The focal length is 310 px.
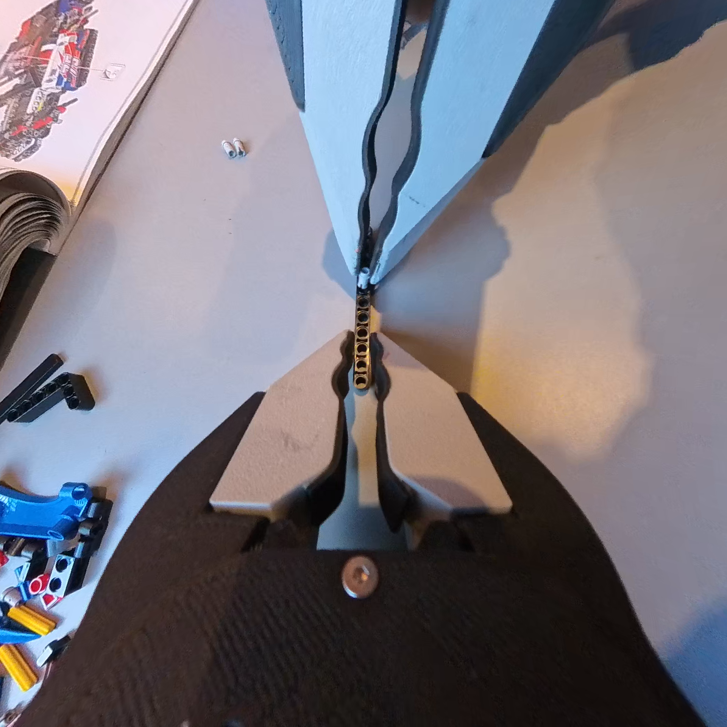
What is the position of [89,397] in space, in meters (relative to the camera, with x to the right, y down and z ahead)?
(-0.148, 0.019, 0.165)

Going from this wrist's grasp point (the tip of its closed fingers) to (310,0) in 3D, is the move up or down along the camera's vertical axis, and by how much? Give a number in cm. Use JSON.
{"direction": "up", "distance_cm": 7.8}

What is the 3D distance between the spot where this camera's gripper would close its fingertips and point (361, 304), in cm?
1.5

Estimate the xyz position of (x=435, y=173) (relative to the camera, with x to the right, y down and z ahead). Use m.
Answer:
(0.024, -0.063, 0.102)

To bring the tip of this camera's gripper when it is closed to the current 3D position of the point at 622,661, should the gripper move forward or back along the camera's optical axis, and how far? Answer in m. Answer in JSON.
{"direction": "back", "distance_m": 0.108}

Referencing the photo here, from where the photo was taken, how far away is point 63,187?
0.200m

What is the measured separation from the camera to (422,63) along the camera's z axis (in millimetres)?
83

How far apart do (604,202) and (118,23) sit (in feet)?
1.206

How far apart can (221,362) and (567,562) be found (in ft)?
0.524

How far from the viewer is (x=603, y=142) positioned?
0.534 feet

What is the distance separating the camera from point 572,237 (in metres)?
0.153

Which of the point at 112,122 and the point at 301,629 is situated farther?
the point at 112,122

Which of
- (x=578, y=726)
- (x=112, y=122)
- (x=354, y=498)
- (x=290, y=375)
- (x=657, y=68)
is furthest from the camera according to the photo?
(x=112, y=122)

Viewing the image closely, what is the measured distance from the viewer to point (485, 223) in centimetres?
16.2

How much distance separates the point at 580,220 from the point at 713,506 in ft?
0.447

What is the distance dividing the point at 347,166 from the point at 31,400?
0.201m

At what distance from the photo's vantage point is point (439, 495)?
0.217 feet

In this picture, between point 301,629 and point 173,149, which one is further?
point 173,149

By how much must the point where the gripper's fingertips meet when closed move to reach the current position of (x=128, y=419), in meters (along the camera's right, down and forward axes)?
(-0.124, 0.045, 0.009)

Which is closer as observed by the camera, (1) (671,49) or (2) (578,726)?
(2) (578,726)

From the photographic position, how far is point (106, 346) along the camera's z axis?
6.82 inches

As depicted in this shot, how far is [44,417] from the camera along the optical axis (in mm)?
168

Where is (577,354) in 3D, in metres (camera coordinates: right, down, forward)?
(0.099, -0.004, 0.141)

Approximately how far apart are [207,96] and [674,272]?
0.296 meters

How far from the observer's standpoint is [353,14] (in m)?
0.079

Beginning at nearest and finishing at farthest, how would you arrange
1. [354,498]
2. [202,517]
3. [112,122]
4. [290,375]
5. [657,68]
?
1. [202,517]
2. [290,375]
3. [354,498]
4. [657,68]
5. [112,122]

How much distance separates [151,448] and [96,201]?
169 mm
